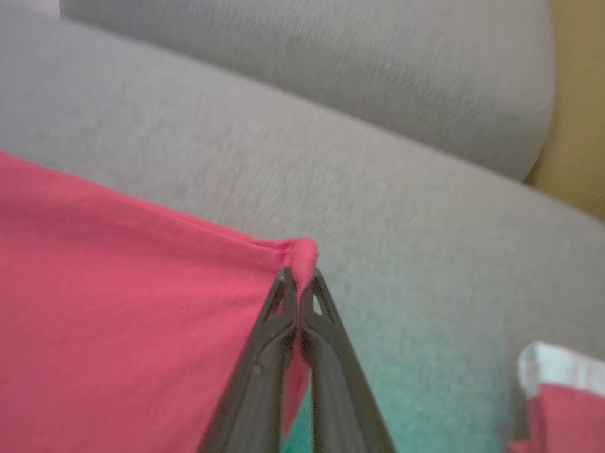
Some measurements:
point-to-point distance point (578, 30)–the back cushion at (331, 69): 33.2 centimetres
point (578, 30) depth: 37.9 centimetres
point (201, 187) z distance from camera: 14.1 centimetres
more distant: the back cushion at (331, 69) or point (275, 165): The back cushion at (331, 69)
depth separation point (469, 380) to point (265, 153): 4.9 centimetres
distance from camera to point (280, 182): 15.5 centimetres
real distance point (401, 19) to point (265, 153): 23.5 centimetres
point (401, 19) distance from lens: 30.1 centimetres
